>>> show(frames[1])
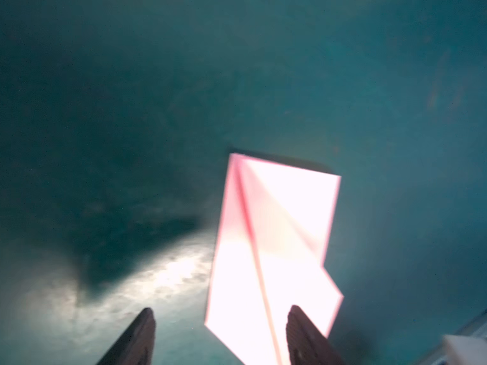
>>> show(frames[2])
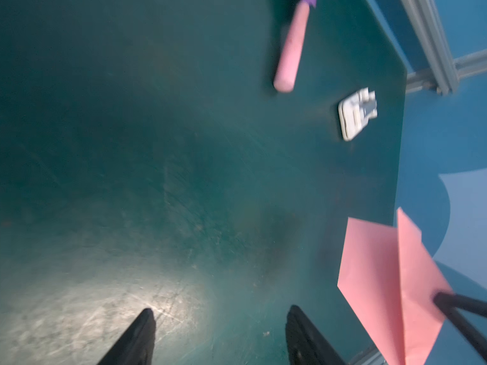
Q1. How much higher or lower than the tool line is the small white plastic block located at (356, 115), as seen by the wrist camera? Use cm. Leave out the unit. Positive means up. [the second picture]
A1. +2.0

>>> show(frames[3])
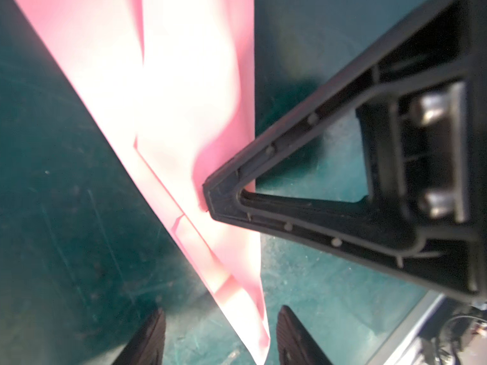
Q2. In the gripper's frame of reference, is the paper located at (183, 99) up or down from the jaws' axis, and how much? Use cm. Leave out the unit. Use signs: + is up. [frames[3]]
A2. +7.8

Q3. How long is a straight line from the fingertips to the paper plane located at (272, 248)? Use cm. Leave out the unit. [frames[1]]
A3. 7.0

